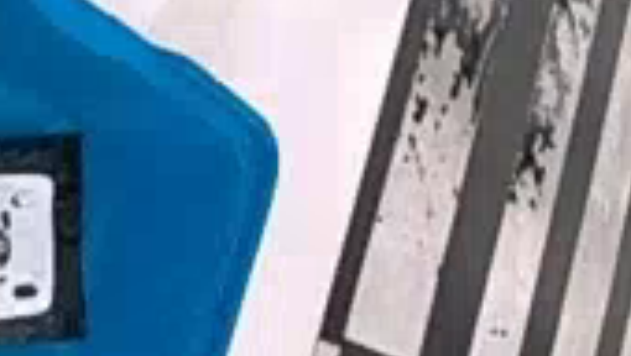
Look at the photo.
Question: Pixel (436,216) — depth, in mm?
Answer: Approximately 2285 millimetres.

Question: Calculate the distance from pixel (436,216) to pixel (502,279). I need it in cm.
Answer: About 54.0 centimetres.

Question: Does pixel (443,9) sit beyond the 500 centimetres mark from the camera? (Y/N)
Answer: N.

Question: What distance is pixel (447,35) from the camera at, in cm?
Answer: Estimated at 224.7 centimetres.

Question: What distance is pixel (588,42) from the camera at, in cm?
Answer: Close to 311.3 centimetres.

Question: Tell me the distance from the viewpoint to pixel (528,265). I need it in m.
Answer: It's roughly 2.852 metres from the lens.

